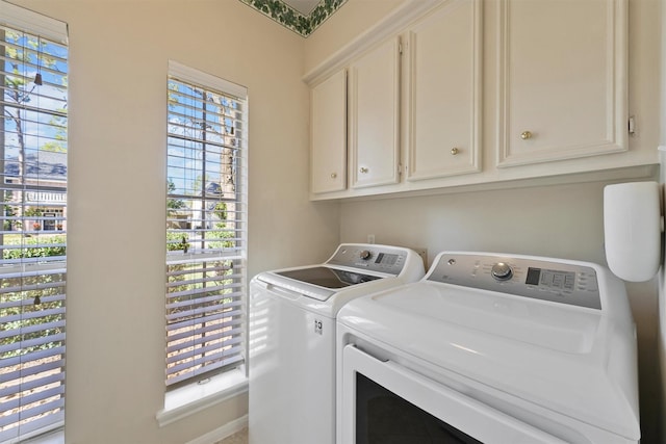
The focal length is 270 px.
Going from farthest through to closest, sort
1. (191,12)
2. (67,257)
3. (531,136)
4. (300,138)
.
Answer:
1. (300,138)
2. (191,12)
3. (67,257)
4. (531,136)

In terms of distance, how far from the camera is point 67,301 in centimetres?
113

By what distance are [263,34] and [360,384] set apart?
2026mm

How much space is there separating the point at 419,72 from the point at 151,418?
2.16m

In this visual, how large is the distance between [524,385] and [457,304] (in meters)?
0.38

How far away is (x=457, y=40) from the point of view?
1.15 meters

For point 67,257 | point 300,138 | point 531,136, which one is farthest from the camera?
point 300,138

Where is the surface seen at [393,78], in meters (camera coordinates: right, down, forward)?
(0.31, -0.74, 1.39)

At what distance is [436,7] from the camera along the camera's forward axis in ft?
3.99

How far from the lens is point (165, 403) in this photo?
1.40 metres

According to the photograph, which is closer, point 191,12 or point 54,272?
point 54,272

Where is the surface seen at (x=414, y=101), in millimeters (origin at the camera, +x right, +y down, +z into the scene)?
(398, -589, 1310)

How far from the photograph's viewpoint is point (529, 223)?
4.09 feet

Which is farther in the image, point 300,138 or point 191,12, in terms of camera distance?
point 300,138

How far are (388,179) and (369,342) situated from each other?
860 millimetres

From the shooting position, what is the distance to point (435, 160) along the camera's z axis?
48.6 inches

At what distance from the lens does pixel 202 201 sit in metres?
1.53

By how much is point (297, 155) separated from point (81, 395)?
1658 millimetres

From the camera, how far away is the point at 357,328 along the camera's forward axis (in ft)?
2.82

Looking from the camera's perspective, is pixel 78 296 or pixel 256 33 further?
pixel 256 33

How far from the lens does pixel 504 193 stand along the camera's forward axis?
1319mm

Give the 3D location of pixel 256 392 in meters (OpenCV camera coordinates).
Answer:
(-0.39, 0.87, 1.37)

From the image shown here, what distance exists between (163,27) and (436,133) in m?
1.48
